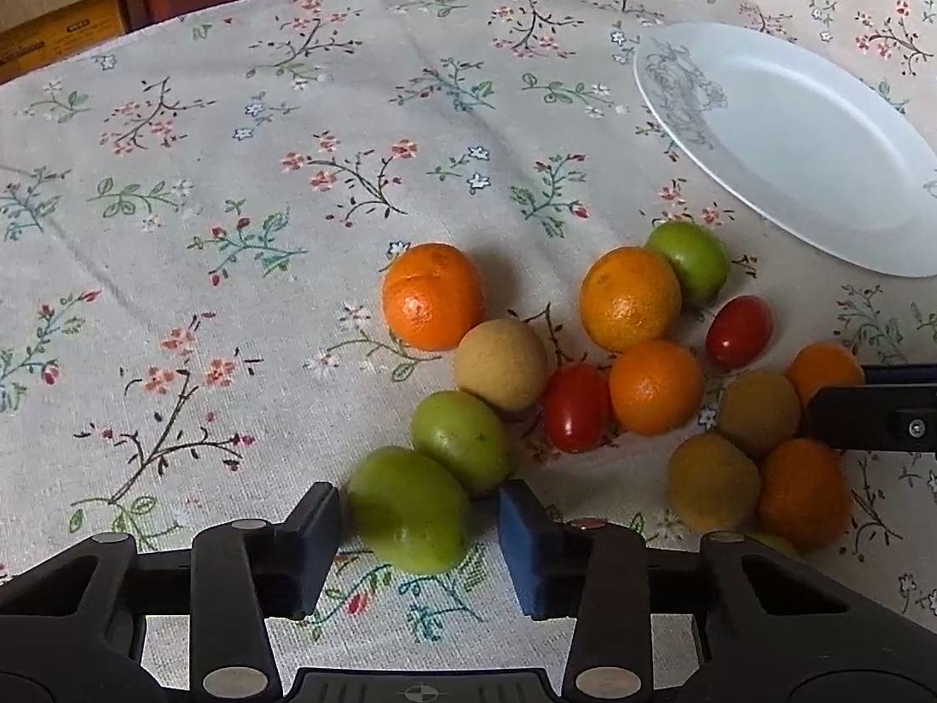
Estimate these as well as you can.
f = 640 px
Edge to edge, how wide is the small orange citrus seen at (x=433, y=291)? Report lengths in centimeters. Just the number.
3.0
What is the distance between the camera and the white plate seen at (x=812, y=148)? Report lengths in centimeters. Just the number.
28.1
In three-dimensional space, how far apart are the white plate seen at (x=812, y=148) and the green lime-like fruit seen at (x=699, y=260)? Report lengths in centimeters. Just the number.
15.6
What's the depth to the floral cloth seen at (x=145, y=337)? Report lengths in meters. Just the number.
0.199
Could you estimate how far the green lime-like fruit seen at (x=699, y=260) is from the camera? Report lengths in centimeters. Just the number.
20.2
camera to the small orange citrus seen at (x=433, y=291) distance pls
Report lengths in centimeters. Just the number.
18.8
